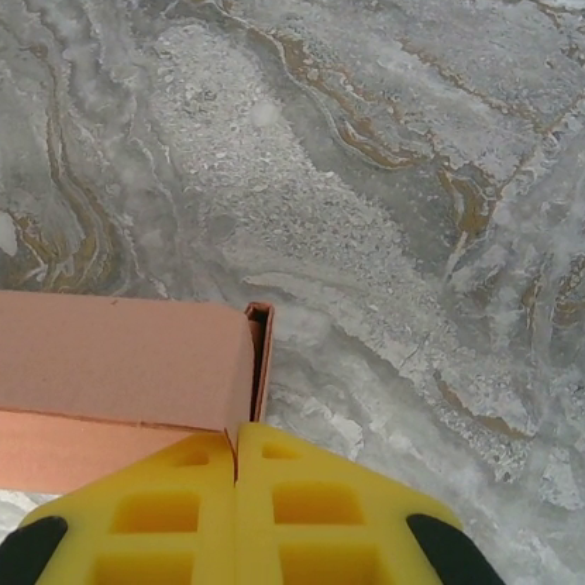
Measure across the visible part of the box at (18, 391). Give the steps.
Physical size ≈ 4.1 cm
Endpoints: (14, 488), (24, 294)
Apparent size = √((24 - 14)² + (488 - 294)²) = 194 px
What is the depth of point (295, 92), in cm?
24.3
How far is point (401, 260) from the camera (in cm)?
21.9
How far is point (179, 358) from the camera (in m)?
0.099
